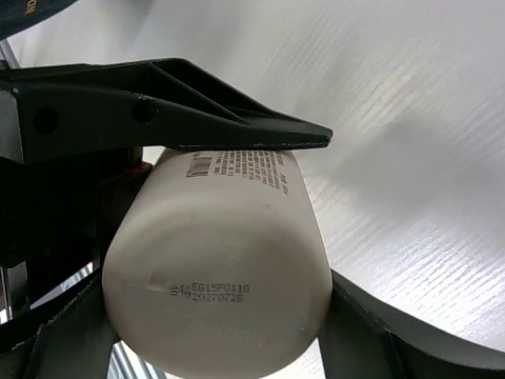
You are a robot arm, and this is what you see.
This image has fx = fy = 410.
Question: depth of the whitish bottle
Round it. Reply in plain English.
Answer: In camera coordinates, the whitish bottle has a depth of 11 cm.

